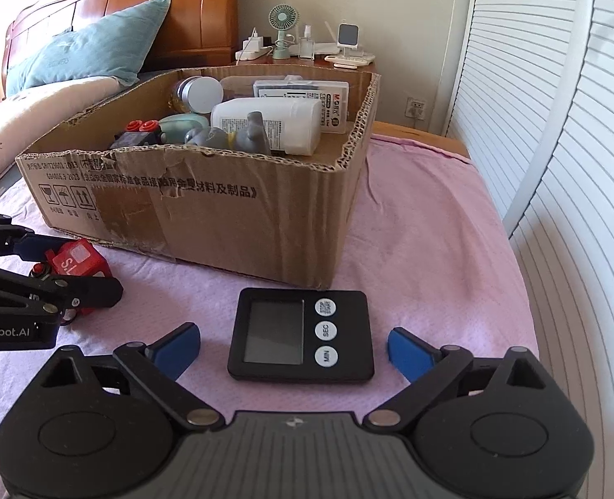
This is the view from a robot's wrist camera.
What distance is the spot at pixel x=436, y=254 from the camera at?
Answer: 200 mm.
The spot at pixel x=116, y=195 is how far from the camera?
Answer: 151 mm.
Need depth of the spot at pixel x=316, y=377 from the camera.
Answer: 131 mm.
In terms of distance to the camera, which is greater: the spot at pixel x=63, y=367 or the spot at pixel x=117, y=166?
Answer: The spot at pixel x=117, y=166.
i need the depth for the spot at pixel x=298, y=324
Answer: 151 mm.
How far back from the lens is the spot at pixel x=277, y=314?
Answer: 154 mm.
